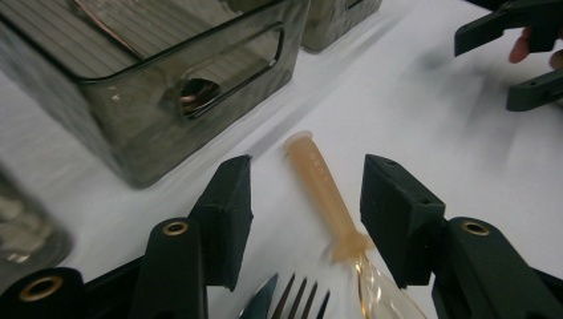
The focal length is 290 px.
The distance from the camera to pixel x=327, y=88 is 9.4 inches.
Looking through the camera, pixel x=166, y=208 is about 6.1 inches away.
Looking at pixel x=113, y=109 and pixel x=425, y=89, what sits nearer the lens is pixel x=113, y=109.
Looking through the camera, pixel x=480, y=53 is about 12.5 inches away.
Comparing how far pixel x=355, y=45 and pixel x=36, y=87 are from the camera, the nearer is pixel x=36, y=87.
